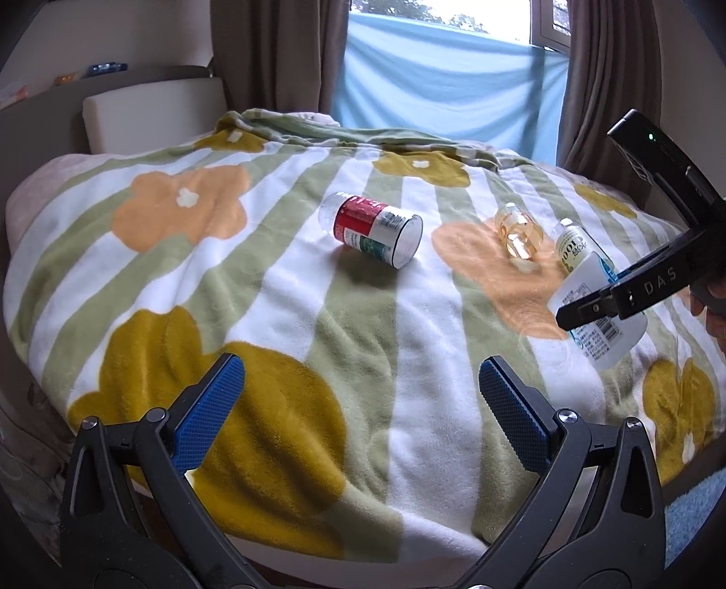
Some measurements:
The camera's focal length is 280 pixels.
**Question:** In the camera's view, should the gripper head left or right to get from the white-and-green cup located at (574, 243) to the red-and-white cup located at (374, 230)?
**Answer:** left

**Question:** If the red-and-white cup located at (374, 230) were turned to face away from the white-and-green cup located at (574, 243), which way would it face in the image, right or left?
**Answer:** left

